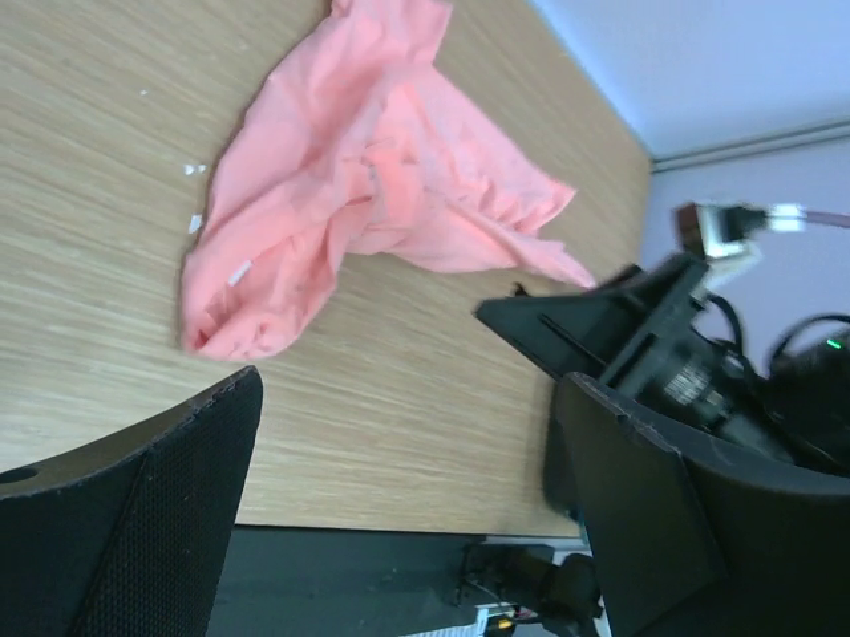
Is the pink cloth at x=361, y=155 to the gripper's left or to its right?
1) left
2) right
1
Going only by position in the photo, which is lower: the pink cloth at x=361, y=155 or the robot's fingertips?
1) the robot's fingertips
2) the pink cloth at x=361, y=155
1
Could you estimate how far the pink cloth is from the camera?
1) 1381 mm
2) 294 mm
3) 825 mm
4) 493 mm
4
